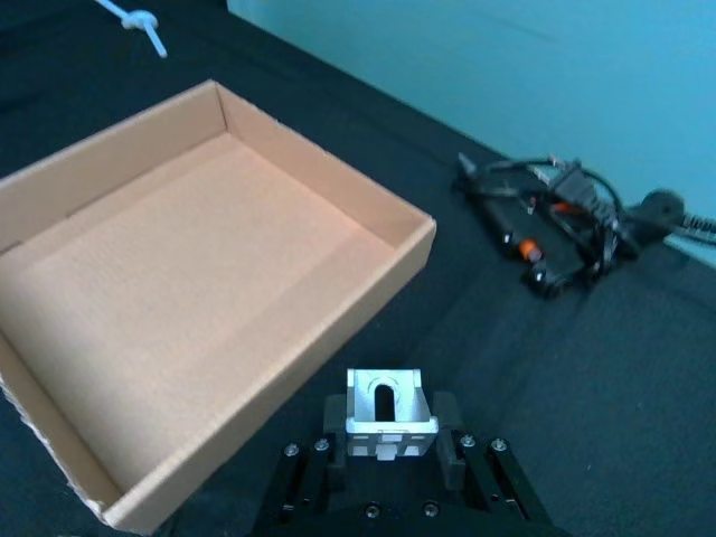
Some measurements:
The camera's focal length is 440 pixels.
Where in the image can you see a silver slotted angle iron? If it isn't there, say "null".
<388, 406>
